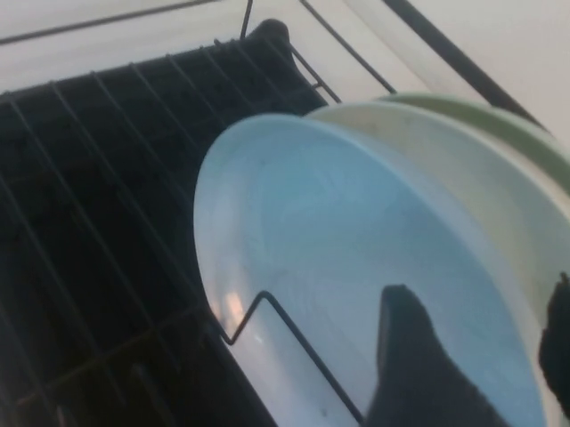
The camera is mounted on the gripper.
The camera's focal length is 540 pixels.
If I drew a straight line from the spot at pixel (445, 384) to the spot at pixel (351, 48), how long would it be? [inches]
That's roughly 18.1 in.
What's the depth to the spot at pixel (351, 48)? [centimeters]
That's 49.5 cm.
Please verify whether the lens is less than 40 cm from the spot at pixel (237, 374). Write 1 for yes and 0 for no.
1
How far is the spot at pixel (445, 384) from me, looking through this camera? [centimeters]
Approximately 7.5 cm.
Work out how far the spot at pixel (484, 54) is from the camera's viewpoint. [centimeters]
Estimated at 41.8 cm.
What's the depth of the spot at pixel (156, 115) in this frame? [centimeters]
Approximately 38.1 cm.
